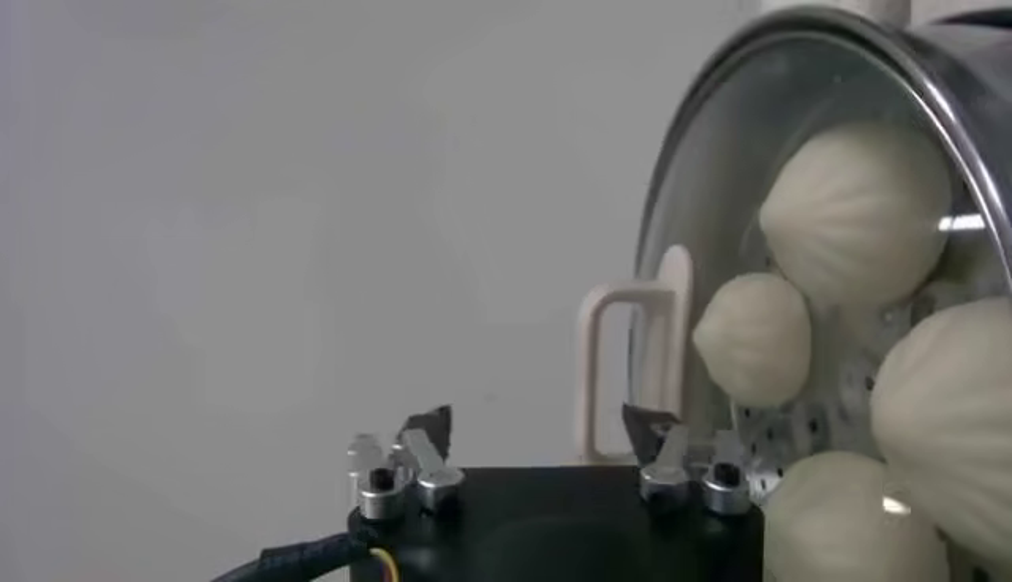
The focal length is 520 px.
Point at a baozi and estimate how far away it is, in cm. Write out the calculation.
Location: (856, 206)
Edge pixels: (854, 124), (854, 302)
Size in the image = 302 - 124 = 178 px
True size: about 7.3 cm
Depth = focal length * true size / size in the image = 520 * 7.3 / 178 = 21.3 cm
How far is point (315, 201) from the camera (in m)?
0.510
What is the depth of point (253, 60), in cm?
49.3
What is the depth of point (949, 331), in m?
0.150
